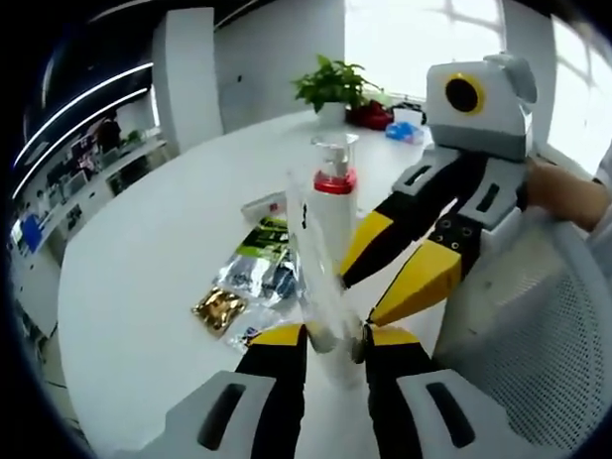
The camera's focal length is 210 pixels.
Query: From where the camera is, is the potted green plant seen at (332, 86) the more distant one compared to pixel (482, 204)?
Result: Yes.
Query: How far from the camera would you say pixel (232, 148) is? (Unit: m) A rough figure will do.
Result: 0.80 m.
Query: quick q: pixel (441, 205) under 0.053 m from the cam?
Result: No.
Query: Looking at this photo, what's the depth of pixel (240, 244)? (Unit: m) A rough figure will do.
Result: 0.32 m.
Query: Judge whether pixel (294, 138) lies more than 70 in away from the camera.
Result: No.
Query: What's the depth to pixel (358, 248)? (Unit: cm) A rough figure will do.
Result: 11 cm.
